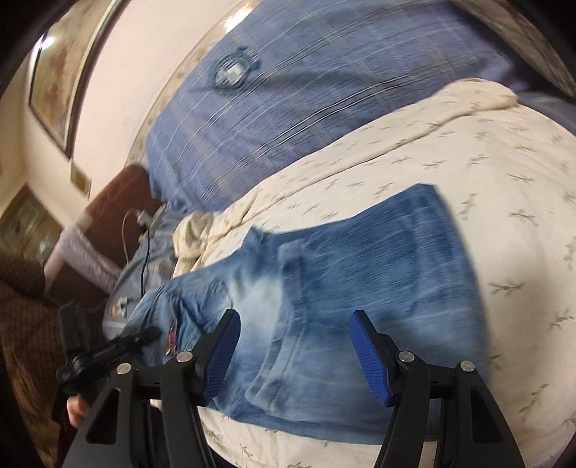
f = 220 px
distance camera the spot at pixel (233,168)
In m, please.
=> roughly 0.533 m
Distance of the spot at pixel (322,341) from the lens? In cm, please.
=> roughly 16.4 cm
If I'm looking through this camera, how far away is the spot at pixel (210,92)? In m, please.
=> roughly 0.436 m
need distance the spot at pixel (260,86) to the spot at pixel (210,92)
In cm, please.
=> roughly 15.5 cm
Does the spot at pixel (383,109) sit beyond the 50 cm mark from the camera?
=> no
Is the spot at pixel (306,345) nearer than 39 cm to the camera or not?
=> yes
